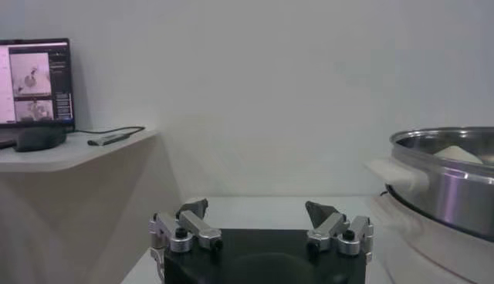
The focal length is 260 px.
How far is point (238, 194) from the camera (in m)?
0.720
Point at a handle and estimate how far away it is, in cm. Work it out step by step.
Position in the image: (407, 178)
Opposite edges: (368, 162), (427, 189)
Apparent size = √((427 - 368)² + (189 - 162)²) = 65 px
Real size ≈ 7.9 cm
Depth = focal length × real size / apparent size = 260 × 7.9 / 65 = 31.6 cm
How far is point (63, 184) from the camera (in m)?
0.780
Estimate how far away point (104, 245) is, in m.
0.799
